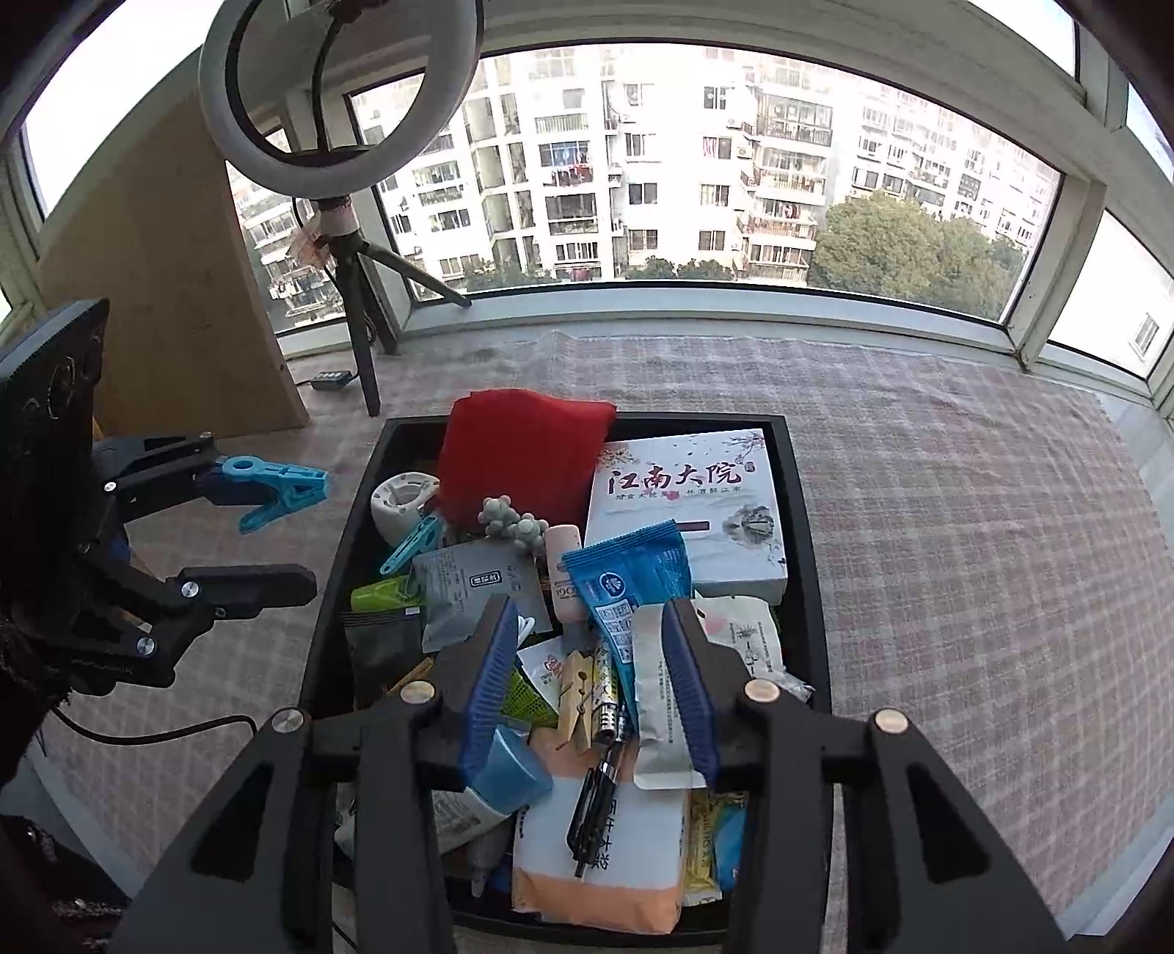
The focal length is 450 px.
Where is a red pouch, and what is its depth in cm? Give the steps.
Location: (525, 444)
Edges: (439, 451), (592, 474)
Size in the image = sqrt((592 - 439)^2 + (474 - 451)^2) = 155 px
Real size ≈ 10.5 cm
Distance from the camera = focal length * real size / size in the image = 450 * 10.5 / 155 = 30.5 cm
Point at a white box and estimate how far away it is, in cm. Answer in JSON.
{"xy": [686, 505], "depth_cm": 27.4}
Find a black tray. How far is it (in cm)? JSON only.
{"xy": [352, 529], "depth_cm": 29.3}
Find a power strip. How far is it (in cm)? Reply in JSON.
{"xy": [330, 380], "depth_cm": 44.4}
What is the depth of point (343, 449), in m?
0.405
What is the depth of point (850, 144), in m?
0.302
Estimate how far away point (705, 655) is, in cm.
9.1
